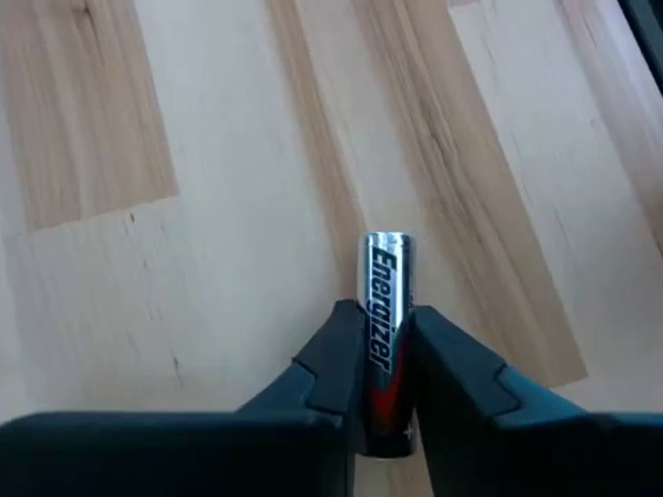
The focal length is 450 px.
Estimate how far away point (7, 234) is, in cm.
9.1
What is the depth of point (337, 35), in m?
0.104
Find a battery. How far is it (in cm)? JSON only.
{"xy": [387, 247], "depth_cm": 8.6}
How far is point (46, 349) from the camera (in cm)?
8.9
